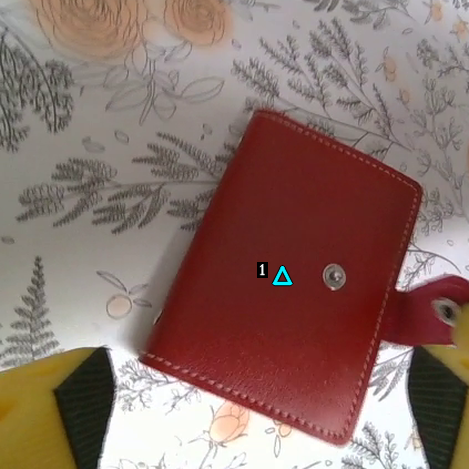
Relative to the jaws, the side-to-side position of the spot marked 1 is 0.4 in to the right.
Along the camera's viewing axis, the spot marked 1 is 6.2 in out.
